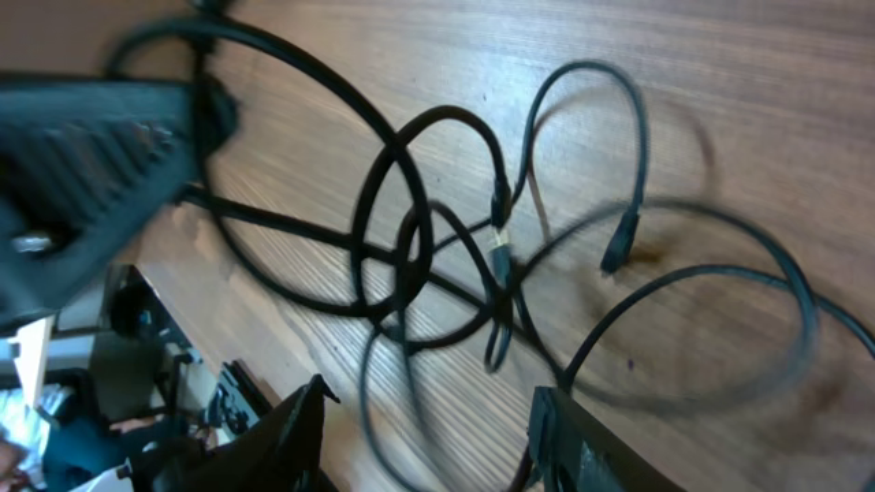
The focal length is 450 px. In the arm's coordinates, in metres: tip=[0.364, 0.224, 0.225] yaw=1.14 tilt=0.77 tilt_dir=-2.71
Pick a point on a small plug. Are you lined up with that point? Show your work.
Small plug: pixel (615, 258)
Spot straight below the gripper: (649, 314)
Gap right in the picture ≈ -0.020 m
Gap up in the picture ≈ 0.035 m
Picture right, in the arm's axes = (cos(yaw), sin(yaw)) = (cos(1.14), sin(1.14)) = (0.418, 0.909)
Picture up, in the arm's axes = (-sin(yaw), cos(yaw)) = (-0.909, 0.418)
Move = gap right × picture right + gap up × picture up = -0.020 × (0.418, 0.909) + 0.035 × (-0.909, 0.418) = (-0.040, -0.004) m
New position = tip + move = (0.364, 0.224) + (-0.040, -0.004) = (0.324, 0.220) m
Distance to move = √((-0.040)² + (-0.004)²) = 0.040 m
Lined up (within 0.02 m)? 0.040 ≥ 0.02, so no
